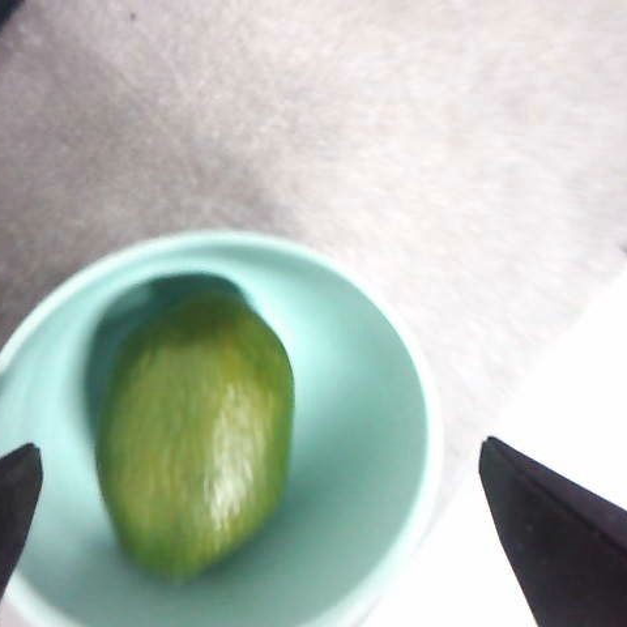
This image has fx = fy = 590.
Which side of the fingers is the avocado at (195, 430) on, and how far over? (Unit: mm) 19 millimetres left
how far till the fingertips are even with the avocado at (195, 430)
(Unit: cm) about 3.4 centimetres
